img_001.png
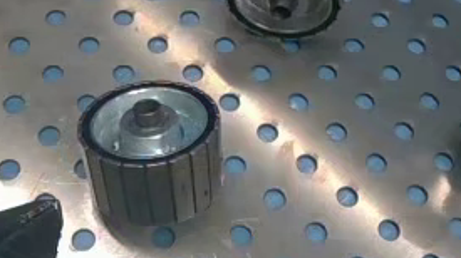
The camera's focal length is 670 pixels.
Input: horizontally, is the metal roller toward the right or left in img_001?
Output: left
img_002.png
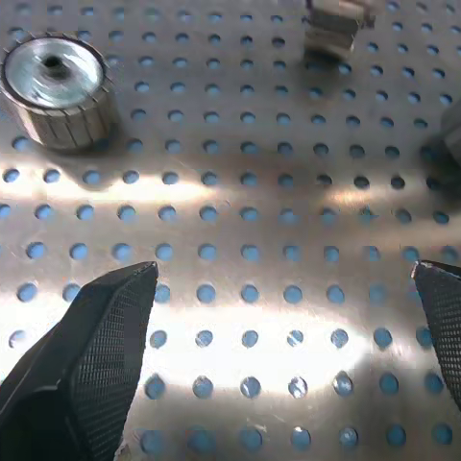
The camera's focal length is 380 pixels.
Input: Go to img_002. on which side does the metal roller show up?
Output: left
